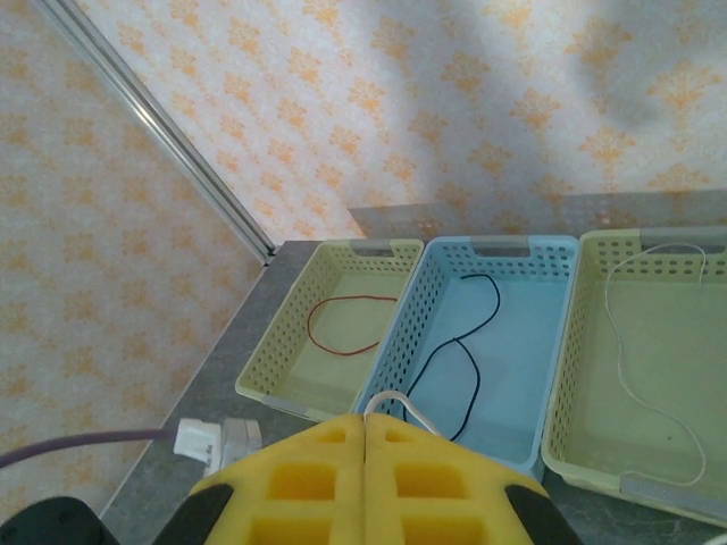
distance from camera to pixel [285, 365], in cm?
70.7 cm or so.
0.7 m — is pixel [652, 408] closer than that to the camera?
yep
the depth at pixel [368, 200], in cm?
77.5 cm, roughly.
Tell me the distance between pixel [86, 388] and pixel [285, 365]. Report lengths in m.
It's about 0.349 m.
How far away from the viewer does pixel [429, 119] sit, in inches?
It's roughly 23.4 in from the lens.
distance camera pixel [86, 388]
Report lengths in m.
Its depth is about 0.742 m.
